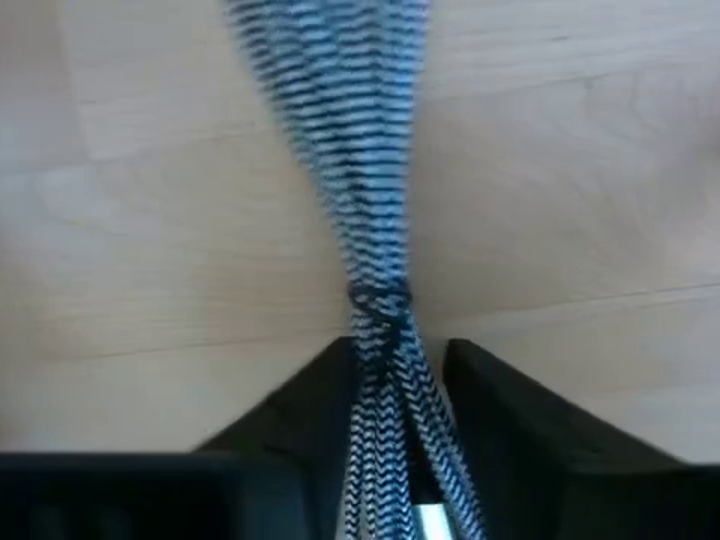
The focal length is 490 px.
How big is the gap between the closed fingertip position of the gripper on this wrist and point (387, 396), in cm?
1.3

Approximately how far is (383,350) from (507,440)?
0.101 ft

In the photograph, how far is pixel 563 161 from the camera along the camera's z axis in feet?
0.311

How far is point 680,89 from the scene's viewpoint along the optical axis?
0.091 metres

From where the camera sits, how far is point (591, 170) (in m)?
0.095

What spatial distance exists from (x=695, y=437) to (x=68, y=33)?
0.513 feet

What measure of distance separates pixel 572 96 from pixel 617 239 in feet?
0.095

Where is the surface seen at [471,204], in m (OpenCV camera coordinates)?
(0.023, -0.013, 0.098)

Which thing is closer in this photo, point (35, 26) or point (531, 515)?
point (531, 515)

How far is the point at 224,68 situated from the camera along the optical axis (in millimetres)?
100

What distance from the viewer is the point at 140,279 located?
110 millimetres

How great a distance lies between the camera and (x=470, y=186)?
0.098 meters

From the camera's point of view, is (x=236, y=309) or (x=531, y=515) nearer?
(x=531, y=515)

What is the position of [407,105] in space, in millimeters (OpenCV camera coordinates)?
(9, -31, 93)

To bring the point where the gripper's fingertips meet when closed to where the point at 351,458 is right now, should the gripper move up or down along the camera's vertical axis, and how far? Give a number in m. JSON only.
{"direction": "down", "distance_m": 0.019}

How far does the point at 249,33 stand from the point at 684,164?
8.8 cm

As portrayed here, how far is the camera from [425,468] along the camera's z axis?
0.329ft

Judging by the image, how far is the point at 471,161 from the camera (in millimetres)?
97

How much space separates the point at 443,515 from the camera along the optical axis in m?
0.102

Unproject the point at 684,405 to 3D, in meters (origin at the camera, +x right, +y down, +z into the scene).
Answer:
(0.066, 0.028, 0.099)

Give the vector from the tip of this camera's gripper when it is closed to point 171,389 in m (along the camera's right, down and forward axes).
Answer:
(-0.053, 0.008, 0.004)

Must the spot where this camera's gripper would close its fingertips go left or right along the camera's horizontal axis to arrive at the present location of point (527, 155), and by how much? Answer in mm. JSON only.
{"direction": "right", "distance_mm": 24}

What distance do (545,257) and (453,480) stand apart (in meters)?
0.049

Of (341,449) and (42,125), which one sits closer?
(341,449)
